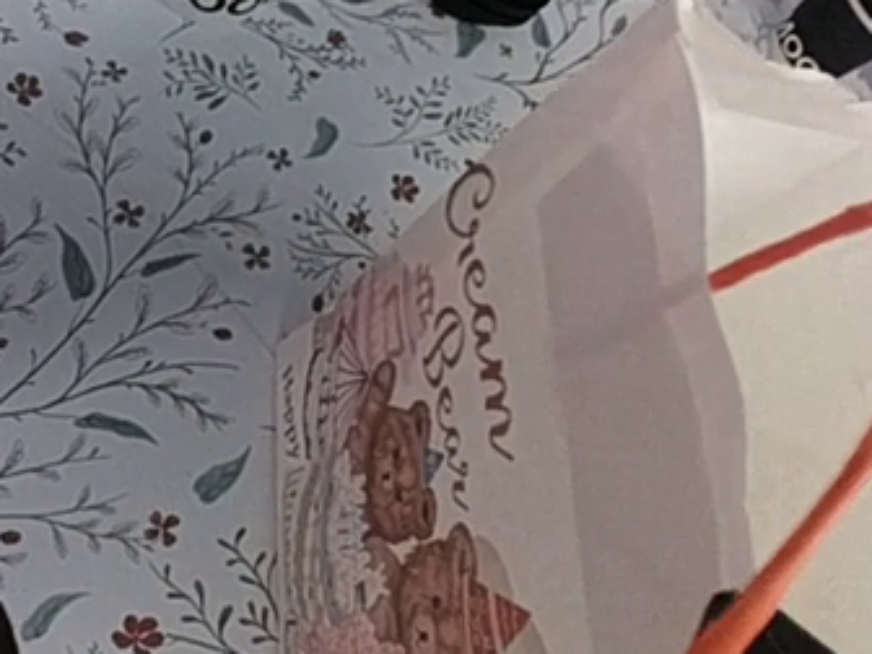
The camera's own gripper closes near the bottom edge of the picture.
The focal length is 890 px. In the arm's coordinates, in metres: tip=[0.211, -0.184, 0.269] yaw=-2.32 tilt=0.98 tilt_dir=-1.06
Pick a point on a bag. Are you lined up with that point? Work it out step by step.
Bag: pixel (554, 442)
Spot straight below the gripper: (76, 611)
Gap right in the picture ≈ 0.069 m
Gap up in the picture ≈ 0.039 m
Picture right, in the arm's axes = (cos(yaw), sin(yaw)) = (cos(-2.32), sin(-2.32)) = (-0.681, -0.732)
Picture up, in the arm's axes = (-sin(yaw), cos(yaw)) = (0.732, -0.681)
Move = gap right · picture right + gap up · picture up = 0.069 · (-0.681, -0.732) + 0.039 · (0.732, -0.681) = (-0.018, -0.077) m
Goal = tip + move = (0.211, -0.184) + (-0.018, -0.077) = (0.193, -0.261) m
Distance to move = √((-0.018)² + (-0.077)²) = 0.079 m
Lined up (within 0.02 m)? 0.079 ≥ 0.02, so no
